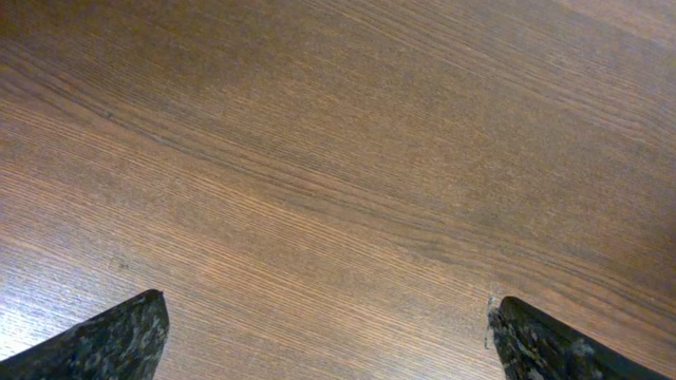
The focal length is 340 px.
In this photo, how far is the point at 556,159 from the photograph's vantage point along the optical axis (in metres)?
0.31

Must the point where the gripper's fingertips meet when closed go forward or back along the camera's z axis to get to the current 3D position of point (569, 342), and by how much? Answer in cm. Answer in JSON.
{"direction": "back", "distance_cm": 2.6}

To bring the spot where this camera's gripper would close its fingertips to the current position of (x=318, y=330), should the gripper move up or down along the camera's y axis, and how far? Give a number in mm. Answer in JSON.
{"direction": "down", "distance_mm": 75}

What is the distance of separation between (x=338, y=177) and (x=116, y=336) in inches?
8.83

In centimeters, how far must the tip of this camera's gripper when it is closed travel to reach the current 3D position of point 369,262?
18.5

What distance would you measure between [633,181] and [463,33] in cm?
20.8

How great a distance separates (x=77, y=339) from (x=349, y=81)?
27.5 centimetres

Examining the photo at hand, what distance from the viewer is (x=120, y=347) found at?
0.239 ft

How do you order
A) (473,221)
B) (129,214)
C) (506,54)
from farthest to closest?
(506,54) > (473,221) > (129,214)

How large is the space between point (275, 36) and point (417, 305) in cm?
26.0

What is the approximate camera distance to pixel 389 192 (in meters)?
0.29

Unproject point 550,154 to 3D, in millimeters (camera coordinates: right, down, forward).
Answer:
(193, -33, 309)

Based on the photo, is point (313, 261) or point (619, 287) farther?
point (619, 287)

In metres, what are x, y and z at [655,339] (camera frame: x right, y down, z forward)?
(0.269, 0.127, 0.289)

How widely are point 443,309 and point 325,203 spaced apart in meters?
0.13

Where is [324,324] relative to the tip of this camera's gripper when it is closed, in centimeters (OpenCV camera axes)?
(-1.0, 7.0, 17.1)

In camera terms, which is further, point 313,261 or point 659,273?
point 659,273

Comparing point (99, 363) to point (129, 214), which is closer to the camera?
point (99, 363)

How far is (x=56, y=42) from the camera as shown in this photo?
0.28 meters

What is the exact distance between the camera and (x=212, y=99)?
11.32 inches

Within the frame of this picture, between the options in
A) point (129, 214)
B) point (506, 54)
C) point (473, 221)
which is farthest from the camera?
point (506, 54)

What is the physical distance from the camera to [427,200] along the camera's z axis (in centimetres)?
29.1

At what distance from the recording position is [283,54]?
30.1 centimetres

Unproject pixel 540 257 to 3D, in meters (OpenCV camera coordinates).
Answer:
(0.173, 0.057, 0.292)

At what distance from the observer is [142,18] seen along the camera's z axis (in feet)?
0.96

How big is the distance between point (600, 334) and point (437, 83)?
0.26m

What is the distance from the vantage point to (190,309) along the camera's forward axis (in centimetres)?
25.8
